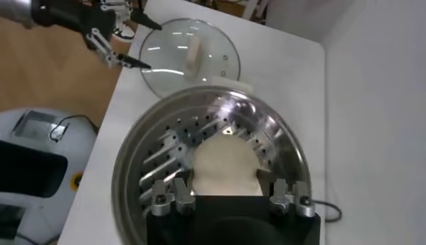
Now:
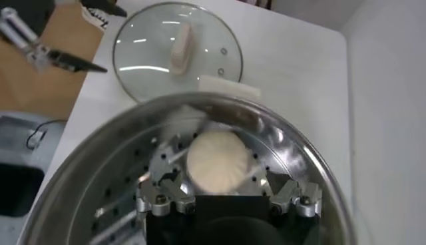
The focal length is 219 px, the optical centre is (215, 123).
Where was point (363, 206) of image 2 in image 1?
[333, 178]
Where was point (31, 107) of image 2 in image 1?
[50, 105]
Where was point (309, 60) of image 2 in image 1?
[294, 65]
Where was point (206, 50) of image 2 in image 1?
[210, 56]
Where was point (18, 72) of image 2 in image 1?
[38, 73]
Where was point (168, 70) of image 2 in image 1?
[182, 73]
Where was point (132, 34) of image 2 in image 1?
[153, 43]
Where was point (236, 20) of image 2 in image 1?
[235, 33]
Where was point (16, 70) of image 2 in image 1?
[37, 71]
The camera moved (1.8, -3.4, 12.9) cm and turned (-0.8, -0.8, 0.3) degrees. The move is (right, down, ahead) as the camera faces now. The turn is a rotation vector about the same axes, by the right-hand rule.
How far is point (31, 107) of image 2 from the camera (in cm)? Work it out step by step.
Match in image 1: (50, 105)
Lens distortion: small
Without the rotation = (50, 105) rotated by (0.8, 0.8, -0.3) degrees = (54, 103)
Disparity in x = 54 - 31 = 23 px
Pixels from centre = 54 - 215 = -161 px
Depth = (focal length * move right - pixels from centre * move ahead) / disparity = (219 * 1.8 - (-161) * 12.9) / 23 = (394.2 - (-2076.9)) / 23 = 2471.1 / 23 = 107.4 cm
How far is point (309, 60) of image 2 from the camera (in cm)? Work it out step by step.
Match in image 1: (294, 65)
Lens distortion: small
Without the rotation = (294, 65) rotated by (0.8, 0.8, -0.3) degrees = (297, 61)
Disparity in x = 297 - 309 = -12 px
Pixels from centre = 297 - 215 = 82 px
Depth = (focal length * move right - pixels from centre * move ahead) / disparity = (219 * 1.8 - 82 * 12.9) / (-12) = (394.2 - 1057.8) / (-12) = -663.6 / (-12) = 55.3 cm
